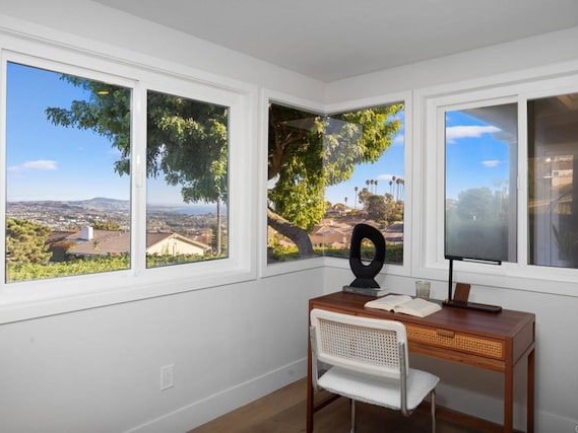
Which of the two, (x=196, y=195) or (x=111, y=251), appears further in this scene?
(x=196, y=195)

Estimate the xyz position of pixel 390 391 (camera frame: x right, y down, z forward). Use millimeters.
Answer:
(508, 879, 2255)

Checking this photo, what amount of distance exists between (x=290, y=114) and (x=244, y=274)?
136cm

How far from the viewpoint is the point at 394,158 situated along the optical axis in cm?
350

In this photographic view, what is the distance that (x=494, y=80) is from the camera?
2.93m

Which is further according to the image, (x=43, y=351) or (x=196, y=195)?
(x=196, y=195)

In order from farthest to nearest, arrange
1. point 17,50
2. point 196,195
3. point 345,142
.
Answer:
point 345,142 > point 196,195 > point 17,50

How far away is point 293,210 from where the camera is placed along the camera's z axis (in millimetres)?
3722

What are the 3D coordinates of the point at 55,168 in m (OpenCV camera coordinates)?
(-1.22, -0.25, 2.33)

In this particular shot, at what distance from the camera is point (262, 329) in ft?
10.9

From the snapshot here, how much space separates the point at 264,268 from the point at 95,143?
1456 millimetres

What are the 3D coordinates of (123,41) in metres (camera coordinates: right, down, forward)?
(-0.91, -0.97, 2.46)

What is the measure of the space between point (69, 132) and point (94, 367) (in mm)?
1262

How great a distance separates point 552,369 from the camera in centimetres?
277

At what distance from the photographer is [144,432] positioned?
102 inches

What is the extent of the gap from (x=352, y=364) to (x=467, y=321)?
2.27ft

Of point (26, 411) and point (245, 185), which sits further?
point (245, 185)

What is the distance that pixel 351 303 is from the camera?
285cm

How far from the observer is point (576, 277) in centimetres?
274

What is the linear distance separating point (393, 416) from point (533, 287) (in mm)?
1238

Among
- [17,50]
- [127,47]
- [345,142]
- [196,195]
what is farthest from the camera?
[345,142]

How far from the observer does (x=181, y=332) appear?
2790 millimetres

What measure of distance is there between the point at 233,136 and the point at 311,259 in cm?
125
